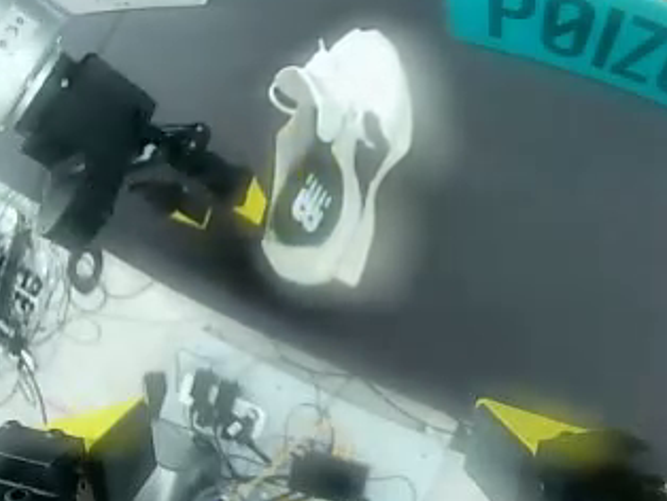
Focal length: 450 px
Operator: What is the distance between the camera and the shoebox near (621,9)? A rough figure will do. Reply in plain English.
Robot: The shoebox near (621,9) appears at a camera distance of 30 cm.
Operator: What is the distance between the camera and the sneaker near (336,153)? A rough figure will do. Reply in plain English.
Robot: The sneaker near (336,153) appears at a camera distance of 38 cm.
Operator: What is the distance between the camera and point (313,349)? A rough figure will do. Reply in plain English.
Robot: Point (313,349) appears at a camera distance of 47 cm.
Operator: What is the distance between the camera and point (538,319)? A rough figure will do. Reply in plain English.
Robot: Point (538,319) appears at a camera distance of 40 cm.
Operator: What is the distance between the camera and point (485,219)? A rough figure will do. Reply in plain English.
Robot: Point (485,219) appears at a camera distance of 43 cm.
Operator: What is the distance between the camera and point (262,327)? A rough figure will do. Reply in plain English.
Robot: Point (262,327) appears at a camera distance of 49 cm.
